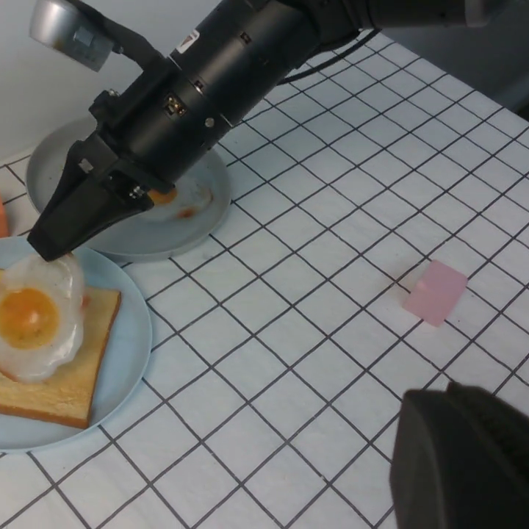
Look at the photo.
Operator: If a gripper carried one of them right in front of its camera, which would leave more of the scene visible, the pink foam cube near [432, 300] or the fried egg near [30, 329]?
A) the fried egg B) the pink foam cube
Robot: B)
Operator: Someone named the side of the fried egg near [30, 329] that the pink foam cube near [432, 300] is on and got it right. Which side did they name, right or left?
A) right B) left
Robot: A)
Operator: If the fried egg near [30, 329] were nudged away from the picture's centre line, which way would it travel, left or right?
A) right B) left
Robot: B)
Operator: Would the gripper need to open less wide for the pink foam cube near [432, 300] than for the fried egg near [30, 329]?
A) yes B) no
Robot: A)
